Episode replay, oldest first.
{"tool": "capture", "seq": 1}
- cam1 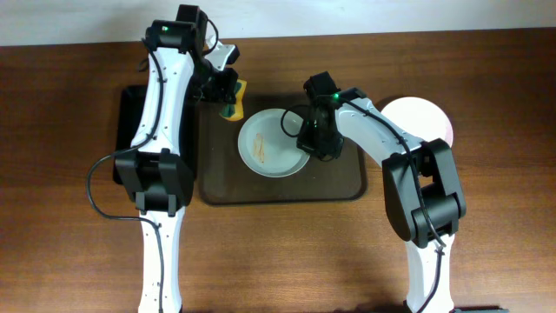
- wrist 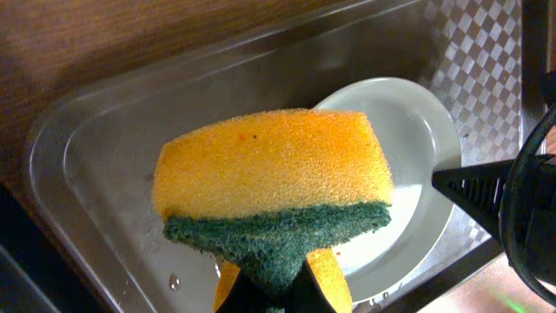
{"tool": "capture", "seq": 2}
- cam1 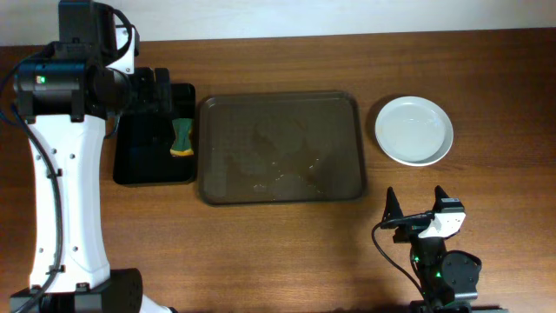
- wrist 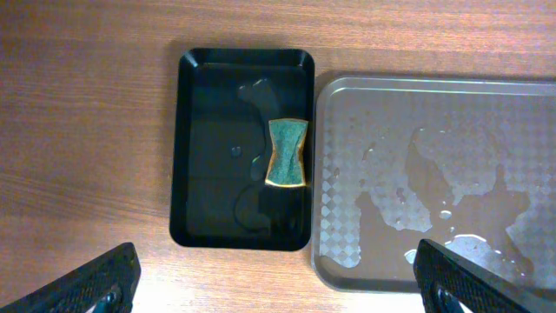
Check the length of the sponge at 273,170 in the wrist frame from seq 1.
6 cm
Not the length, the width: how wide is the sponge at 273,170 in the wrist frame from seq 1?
4 cm
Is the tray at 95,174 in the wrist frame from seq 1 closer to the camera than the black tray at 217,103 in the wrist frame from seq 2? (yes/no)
Yes
